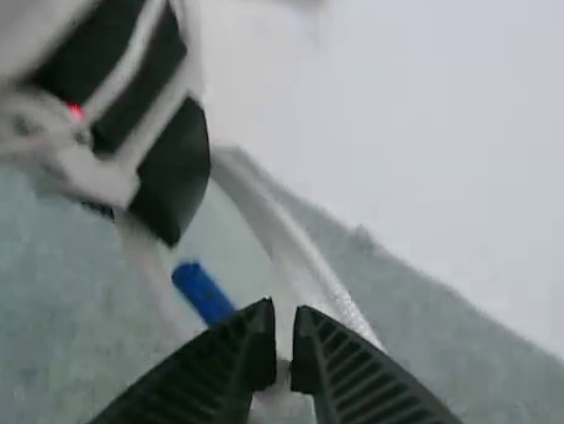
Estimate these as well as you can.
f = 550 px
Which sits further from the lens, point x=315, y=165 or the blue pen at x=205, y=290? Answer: point x=315, y=165
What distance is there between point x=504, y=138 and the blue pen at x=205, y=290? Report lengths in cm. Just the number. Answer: 38.2
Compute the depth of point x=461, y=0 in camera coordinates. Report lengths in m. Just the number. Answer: 0.473
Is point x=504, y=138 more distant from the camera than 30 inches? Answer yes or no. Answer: No
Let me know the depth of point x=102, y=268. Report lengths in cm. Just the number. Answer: 46.4
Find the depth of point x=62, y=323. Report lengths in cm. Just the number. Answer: 39.4
